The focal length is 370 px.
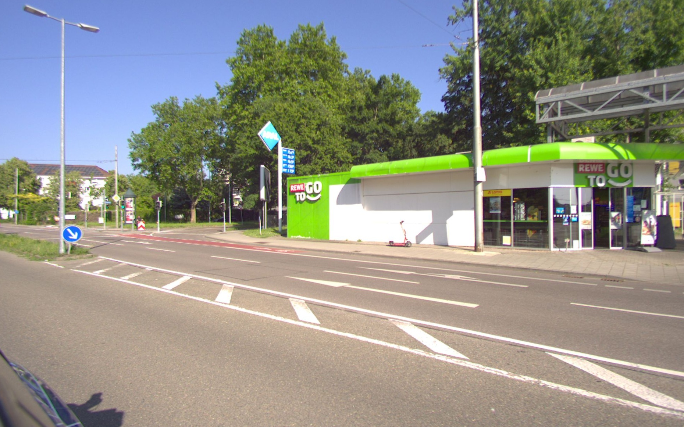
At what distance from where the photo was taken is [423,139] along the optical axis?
167 feet

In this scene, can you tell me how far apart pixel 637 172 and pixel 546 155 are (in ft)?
14.4

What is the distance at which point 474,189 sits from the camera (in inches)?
630

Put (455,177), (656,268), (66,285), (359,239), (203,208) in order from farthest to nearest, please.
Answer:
(203,208)
(359,239)
(455,177)
(656,268)
(66,285)

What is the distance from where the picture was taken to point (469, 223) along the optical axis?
53.0 feet

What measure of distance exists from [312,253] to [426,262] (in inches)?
208

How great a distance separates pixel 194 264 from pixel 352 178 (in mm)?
10472

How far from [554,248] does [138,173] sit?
57099mm

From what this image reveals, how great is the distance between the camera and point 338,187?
2058 centimetres

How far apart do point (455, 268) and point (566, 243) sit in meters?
5.34

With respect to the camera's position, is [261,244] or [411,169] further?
[261,244]

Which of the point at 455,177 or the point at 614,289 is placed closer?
the point at 614,289

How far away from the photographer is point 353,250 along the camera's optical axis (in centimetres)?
1654

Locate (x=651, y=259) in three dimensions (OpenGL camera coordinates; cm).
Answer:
(994, -145, -1201)

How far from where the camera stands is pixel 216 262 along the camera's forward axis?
482 inches

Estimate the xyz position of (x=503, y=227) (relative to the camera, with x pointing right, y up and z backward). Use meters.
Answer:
(6.74, -0.57, -15.43)

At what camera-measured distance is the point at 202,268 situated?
1053cm

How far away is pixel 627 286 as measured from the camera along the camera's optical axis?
866 cm

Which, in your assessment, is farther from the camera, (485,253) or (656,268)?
(485,253)

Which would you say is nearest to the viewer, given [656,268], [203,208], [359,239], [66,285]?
[66,285]

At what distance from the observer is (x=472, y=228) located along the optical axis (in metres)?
16.1

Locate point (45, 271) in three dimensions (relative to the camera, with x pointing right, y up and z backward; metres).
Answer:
(-8.21, -1.55, -9.99)

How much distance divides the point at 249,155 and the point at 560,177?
25.8 m
